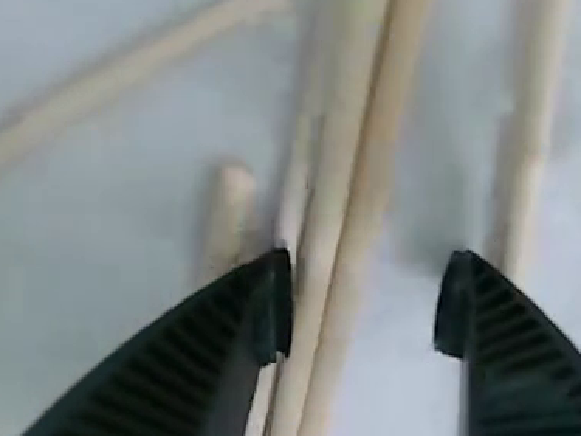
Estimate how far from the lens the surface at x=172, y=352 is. Around 10.6 cm
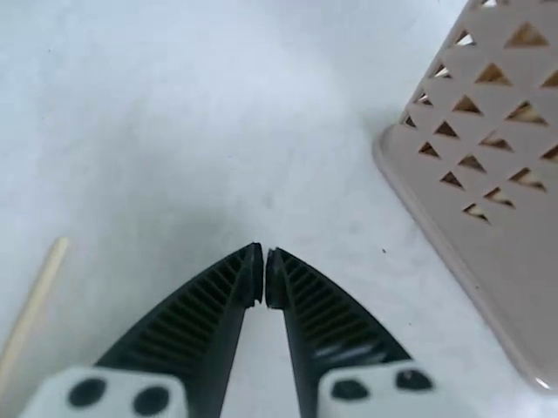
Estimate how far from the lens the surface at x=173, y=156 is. Around 19.9 cm
